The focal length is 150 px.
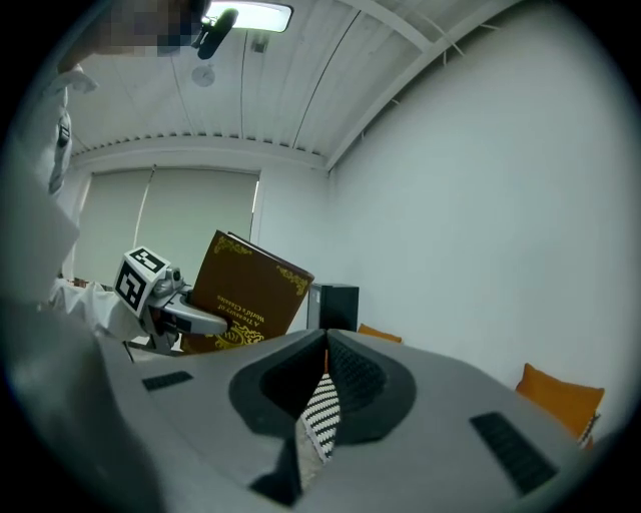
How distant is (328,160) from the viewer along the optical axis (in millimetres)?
1955

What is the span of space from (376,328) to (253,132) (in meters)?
2.573

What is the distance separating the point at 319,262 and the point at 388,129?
1650 mm

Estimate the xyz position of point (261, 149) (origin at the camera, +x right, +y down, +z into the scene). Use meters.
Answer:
(-0.816, -1.404, 1.690)

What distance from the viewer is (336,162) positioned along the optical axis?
2.043m

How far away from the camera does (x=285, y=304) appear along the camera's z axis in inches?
7.85

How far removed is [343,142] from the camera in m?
1.522

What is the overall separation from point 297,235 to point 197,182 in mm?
1628

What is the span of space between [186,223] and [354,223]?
2.088m

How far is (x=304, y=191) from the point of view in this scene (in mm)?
1977

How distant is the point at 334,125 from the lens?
146.0 cm

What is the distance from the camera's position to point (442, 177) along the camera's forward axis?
28.27 inches

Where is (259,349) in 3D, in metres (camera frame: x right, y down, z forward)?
(-0.035, 0.051, 0.071)

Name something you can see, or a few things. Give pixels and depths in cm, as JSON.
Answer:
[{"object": "book", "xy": [245, 291], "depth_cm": 18.9}]

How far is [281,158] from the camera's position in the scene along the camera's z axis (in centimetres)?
181.9

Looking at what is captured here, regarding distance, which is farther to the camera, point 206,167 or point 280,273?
point 206,167

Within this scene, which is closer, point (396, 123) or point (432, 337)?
point (432, 337)

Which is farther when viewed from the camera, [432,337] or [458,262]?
[432,337]
